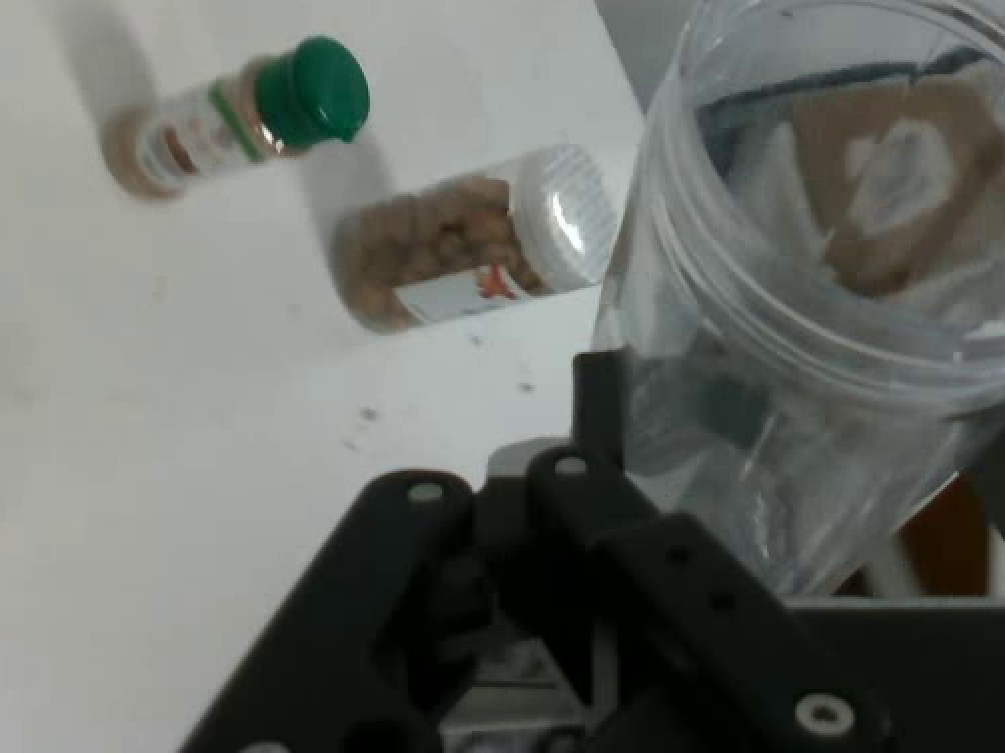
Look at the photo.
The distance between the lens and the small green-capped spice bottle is 418 millimeters.
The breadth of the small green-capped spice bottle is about 31 millimeters.
